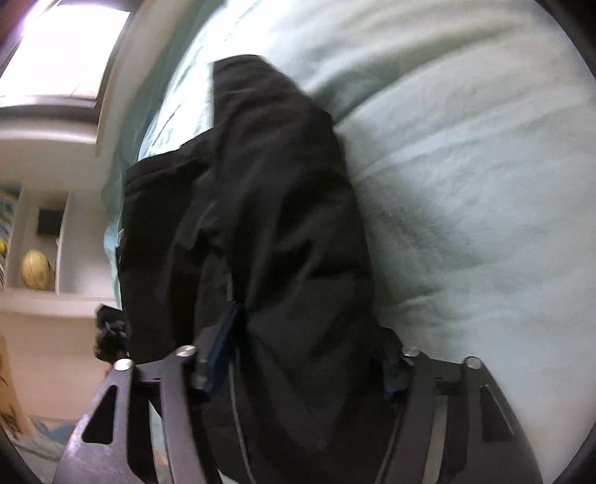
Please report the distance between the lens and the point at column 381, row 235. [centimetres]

10.8 centimetres

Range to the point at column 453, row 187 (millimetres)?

79 millimetres

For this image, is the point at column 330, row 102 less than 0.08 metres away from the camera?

no

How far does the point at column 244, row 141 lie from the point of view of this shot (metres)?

0.105 metres

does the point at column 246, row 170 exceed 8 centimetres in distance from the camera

yes

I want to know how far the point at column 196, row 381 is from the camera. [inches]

2.5 inches

